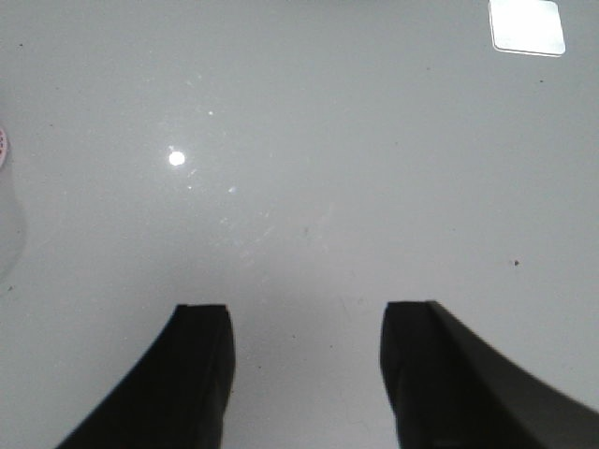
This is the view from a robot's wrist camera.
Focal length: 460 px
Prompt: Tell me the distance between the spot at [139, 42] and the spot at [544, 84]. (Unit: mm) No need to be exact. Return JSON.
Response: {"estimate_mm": 350}

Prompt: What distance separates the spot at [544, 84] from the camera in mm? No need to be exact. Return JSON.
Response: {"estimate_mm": 400}

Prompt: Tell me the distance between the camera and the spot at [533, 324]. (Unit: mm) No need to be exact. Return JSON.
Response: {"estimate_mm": 312}

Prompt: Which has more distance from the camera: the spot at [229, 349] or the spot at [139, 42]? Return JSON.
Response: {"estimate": "spot at [139, 42]"}

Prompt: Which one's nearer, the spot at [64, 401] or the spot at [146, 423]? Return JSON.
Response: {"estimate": "spot at [146, 423]"}

